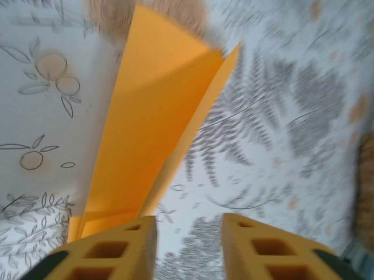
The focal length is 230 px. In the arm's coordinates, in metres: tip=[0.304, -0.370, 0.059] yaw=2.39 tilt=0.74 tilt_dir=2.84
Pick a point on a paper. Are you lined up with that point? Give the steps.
Paper: at (152, 117)
Going straight down, the gripper lands at: (136, 193)
Error right in the picture ≈ 0.012 m
Error up in the picture ≈ 0.043 m
Picture right, in the arm's axes = (cos(yaw), sin(yaw)) = (cos(2.39), sin(2.39)) = (-0.731, 0.683)
Picture up, in the arm's axes = (-sin(yaw), cos(yaw)) = (-0.683, -0.731)
Move = error right * picture right + error up * picture up = 0.012 * (-0.731, 0.683) + 0.043 * (-0.683, -0.731) = (-0.038, -0.023) m
Target = tip + move = (0.304, -0.370) + (-0.038, -0.023) = (0.266, -0.393) m
Distance to move = sqrt((-0.038)^2 + (-0.023)^2) = 0.044 m
Lined up (within 0.02 m)? 0.044 >= 0.02, so no
